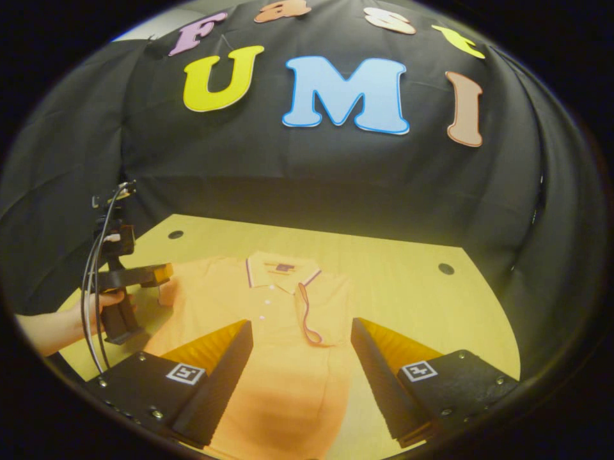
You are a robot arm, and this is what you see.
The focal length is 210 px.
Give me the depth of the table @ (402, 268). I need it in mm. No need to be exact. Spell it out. Four hundred seventy millimetres
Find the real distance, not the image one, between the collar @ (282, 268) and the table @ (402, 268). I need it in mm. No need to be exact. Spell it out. Two hundred ninety-eight millimetres
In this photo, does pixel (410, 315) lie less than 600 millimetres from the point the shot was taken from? Yes
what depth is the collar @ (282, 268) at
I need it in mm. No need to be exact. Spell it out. Four hundred forty-seven millimetres
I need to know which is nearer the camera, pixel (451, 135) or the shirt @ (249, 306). The shirt @ (249, 306)
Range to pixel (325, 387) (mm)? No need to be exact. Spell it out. Two hundred fourteen millimetres
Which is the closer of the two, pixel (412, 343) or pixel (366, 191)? Pixel (412, 343)
